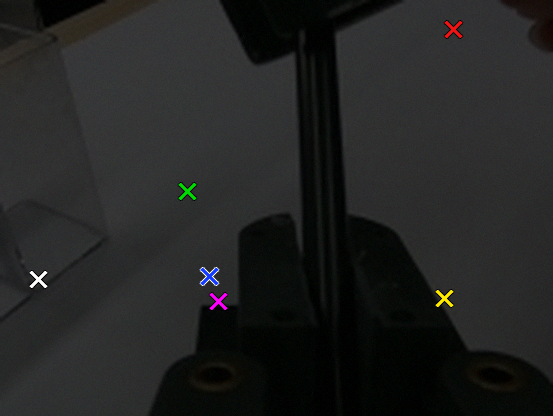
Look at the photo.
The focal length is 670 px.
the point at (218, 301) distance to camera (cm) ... 24
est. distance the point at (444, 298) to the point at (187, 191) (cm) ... 12
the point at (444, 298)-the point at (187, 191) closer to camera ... point at (444, 298)
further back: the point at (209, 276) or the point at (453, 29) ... point at (453, 29)
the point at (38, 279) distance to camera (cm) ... 24
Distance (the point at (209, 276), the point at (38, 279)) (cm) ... 6
